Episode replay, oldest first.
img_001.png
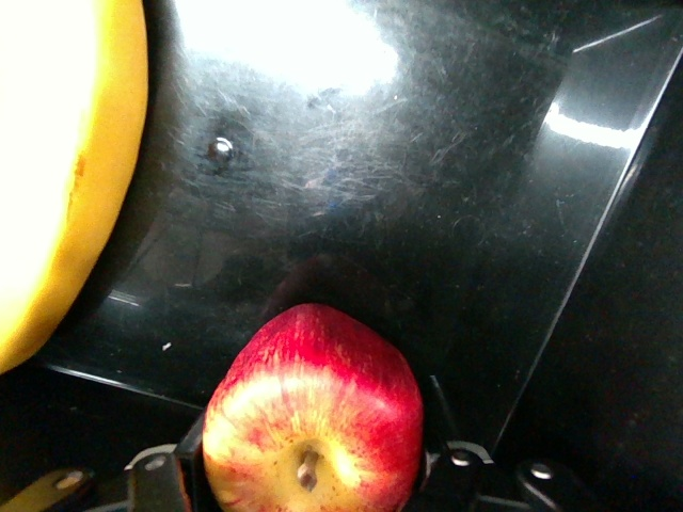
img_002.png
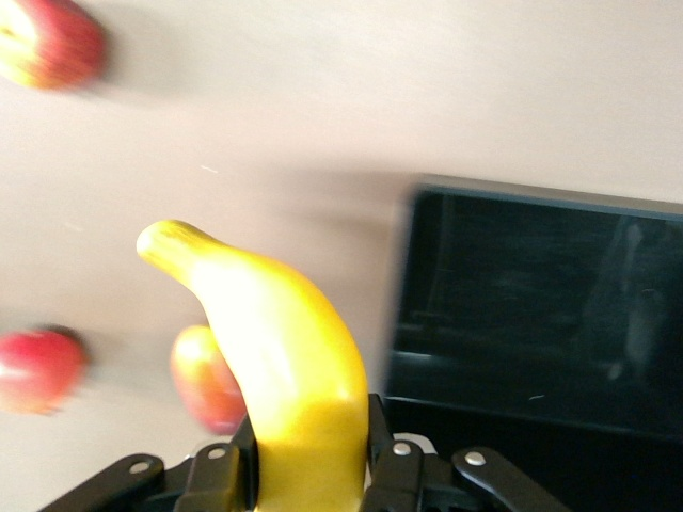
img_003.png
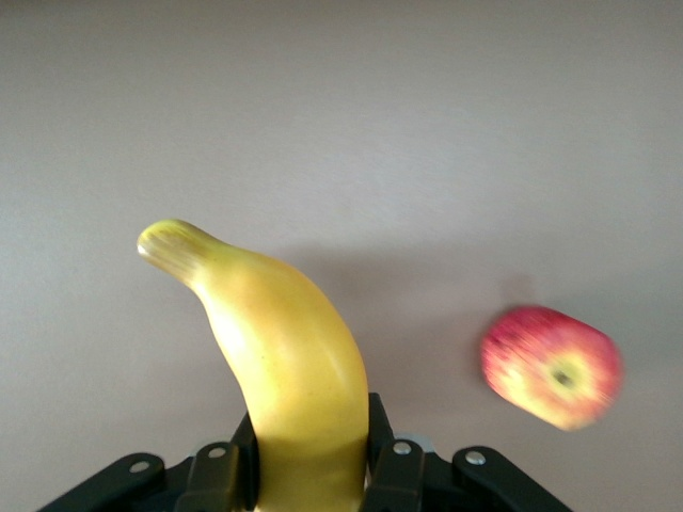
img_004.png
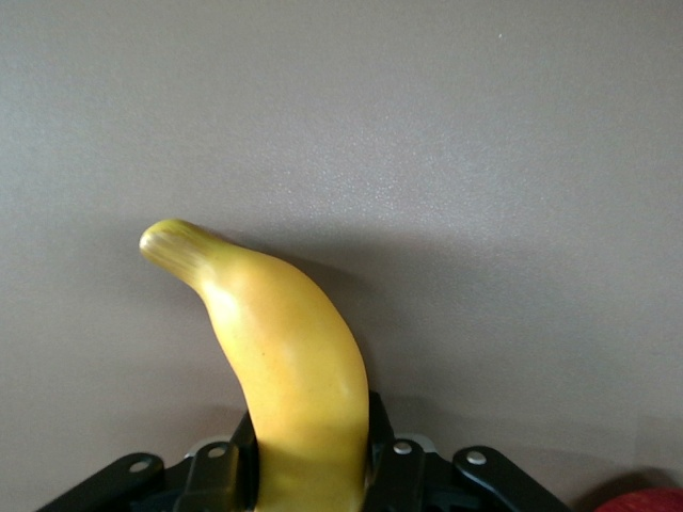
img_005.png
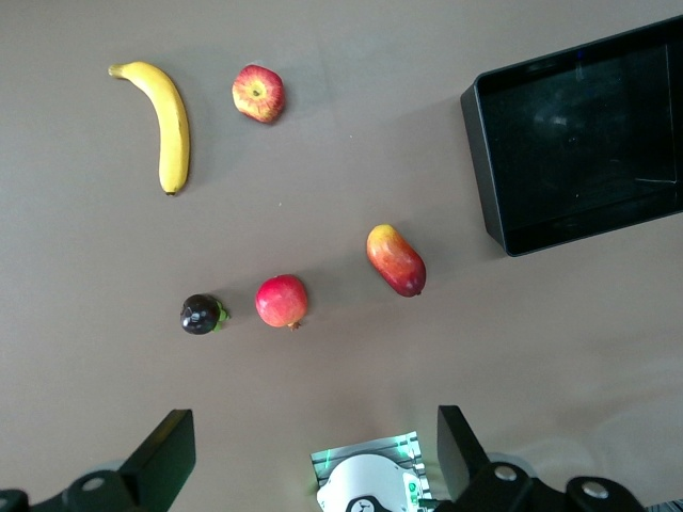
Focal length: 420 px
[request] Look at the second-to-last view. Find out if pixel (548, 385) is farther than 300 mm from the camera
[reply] No
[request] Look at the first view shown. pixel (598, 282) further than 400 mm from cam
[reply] No
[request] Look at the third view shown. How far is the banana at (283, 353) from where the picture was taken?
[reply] The banana at (283, 353) sits about 121 mm away.
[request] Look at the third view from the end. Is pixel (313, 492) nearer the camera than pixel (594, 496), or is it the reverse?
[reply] It's pixel (313, 492).
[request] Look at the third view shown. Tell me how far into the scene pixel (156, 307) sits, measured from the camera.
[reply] It's 296 mm away.
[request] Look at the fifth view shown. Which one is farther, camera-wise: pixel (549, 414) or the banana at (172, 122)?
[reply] Pixel (549, 414), I'd say.
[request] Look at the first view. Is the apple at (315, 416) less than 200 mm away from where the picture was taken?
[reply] Yes
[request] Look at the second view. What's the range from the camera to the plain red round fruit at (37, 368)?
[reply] Approximately 378 mm.
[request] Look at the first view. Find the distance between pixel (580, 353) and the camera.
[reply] Depth: 157 mm.
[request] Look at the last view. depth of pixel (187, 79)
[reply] Estimated at 591 mm.
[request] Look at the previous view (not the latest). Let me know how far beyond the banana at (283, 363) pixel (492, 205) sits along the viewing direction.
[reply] Estimated 26 mm.
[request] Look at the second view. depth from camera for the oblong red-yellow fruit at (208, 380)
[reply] 367 mm, roughly.
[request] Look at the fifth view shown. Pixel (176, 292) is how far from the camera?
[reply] Close to 669 mm.
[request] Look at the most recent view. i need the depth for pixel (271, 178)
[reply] Roughly 627 mm.
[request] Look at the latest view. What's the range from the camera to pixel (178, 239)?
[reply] Maybe 648 mm.
